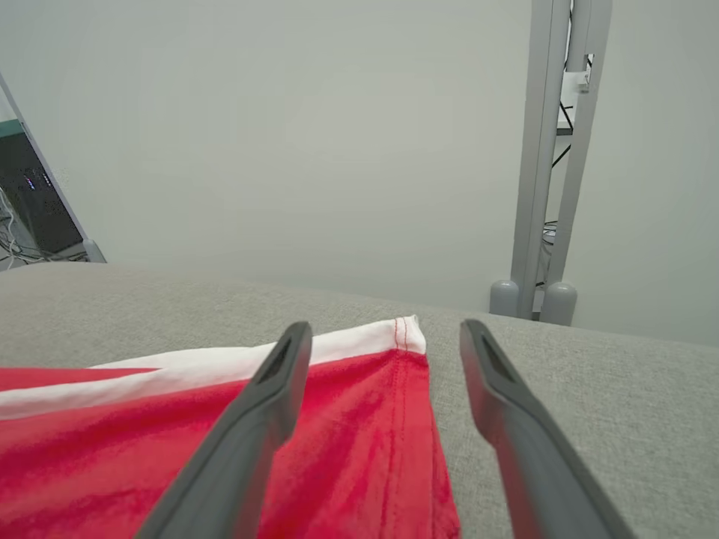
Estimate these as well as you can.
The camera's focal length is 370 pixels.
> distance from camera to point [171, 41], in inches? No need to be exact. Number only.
22
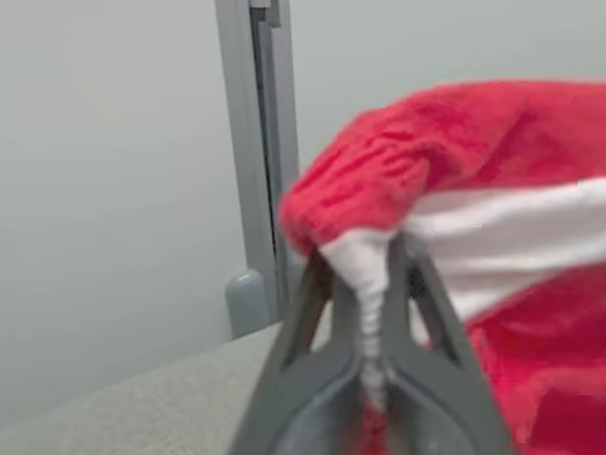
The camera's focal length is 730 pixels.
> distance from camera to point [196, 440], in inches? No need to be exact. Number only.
15
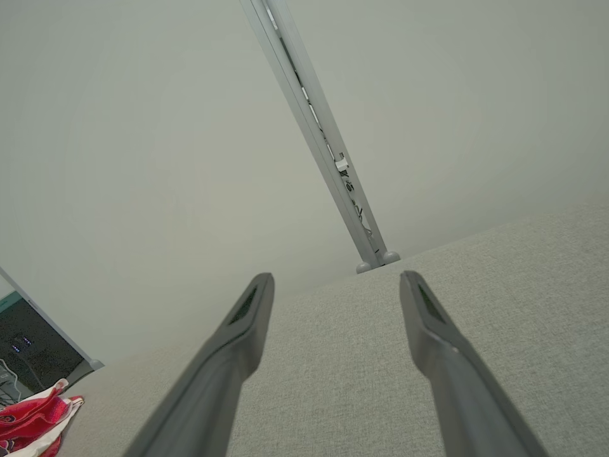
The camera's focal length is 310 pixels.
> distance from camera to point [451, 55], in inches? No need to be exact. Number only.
23
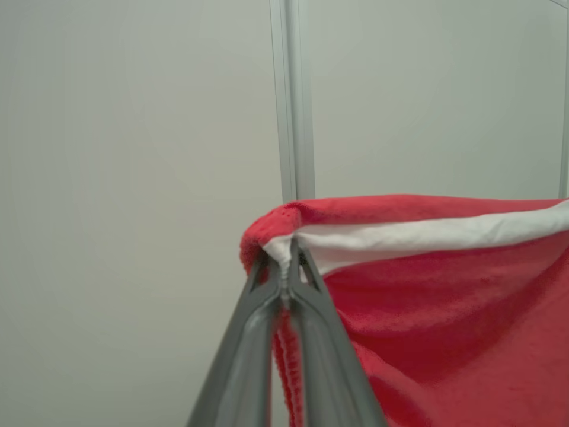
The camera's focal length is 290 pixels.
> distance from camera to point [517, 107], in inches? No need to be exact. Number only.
29
